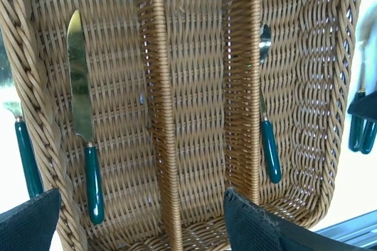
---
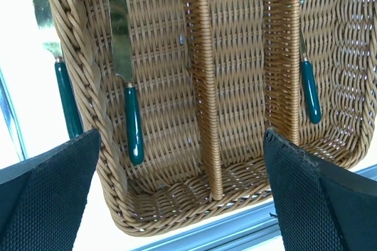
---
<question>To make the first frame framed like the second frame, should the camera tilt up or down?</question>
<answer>down</answer>
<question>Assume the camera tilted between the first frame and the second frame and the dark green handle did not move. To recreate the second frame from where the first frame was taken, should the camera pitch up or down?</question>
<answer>down</answer>
